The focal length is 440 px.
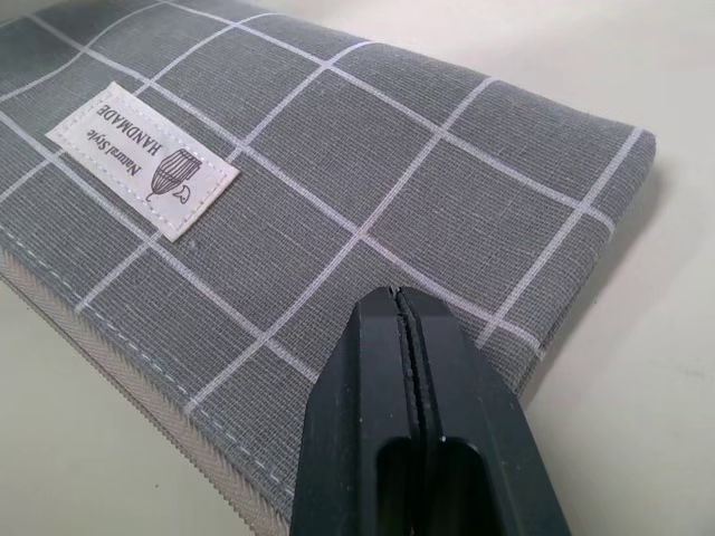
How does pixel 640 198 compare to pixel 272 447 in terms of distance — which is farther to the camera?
pixel 640 198

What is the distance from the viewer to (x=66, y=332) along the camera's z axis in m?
0.10

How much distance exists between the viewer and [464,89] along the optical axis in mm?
118

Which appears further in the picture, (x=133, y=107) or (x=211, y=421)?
(x=133, y=107)

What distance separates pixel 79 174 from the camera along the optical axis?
120 millimetres

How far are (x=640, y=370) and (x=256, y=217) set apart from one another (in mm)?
97

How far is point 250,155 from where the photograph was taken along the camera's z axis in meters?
0.12

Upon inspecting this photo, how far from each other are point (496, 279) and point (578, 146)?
0.137 ft

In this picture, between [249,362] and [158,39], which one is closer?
[249,362]

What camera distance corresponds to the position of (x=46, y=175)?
121 mm

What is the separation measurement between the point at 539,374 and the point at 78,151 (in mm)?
136

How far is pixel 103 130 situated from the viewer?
12.6 cm

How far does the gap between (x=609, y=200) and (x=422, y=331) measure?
59mm

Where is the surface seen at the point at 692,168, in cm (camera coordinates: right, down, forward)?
(9.3, -2.8, 12.0)

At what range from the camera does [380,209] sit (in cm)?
10.9

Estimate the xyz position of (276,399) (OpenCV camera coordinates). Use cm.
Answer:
(-1.6, 2.7, 9.0)

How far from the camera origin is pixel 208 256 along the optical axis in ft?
0.35

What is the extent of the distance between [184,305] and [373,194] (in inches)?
2.06

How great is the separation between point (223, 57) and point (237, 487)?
11.9 cm

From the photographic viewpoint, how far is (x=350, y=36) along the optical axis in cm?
13.7

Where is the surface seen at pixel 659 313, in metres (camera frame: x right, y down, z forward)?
(0.073, 0.011, 0.104)
